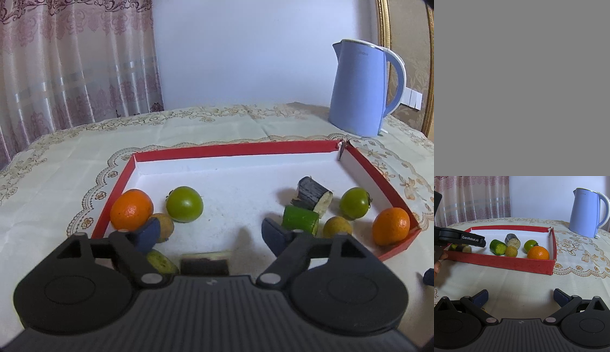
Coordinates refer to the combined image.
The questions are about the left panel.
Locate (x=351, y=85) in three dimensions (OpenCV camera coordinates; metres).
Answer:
(0.324, -0.202, 0.356)

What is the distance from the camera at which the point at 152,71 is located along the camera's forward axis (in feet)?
3.64

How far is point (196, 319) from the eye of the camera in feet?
0.14

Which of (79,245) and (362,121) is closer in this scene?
(79,245)

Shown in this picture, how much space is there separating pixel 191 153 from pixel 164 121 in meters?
0.24

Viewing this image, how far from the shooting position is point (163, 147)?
35.4 cm

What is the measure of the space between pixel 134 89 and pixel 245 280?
119.7cm

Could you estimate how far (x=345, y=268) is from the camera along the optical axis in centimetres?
5.6

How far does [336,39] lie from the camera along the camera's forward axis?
699 millimetres

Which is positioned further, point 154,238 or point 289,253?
point 154,238

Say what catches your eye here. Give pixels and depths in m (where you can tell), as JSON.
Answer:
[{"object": "dark eggplant chunk", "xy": [205, 264], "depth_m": 0.123}, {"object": "orange", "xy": [391, 226]}, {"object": "red-rimmed white tray", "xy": [231, 149], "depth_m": 0.267}, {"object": "green tomato", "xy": [184, 203], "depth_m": 0.185}, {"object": "small yellow fruit", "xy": [164, 224]}]

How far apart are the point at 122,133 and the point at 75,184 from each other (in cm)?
19.3

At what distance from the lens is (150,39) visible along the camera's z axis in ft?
3.26

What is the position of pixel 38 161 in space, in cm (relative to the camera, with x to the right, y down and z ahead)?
(-40.5, -2.4, 34.4)

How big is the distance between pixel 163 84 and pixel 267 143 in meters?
1.10

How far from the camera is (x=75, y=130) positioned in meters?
0.49

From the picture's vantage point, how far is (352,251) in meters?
0.07

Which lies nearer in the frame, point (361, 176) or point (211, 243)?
point (211, 243)
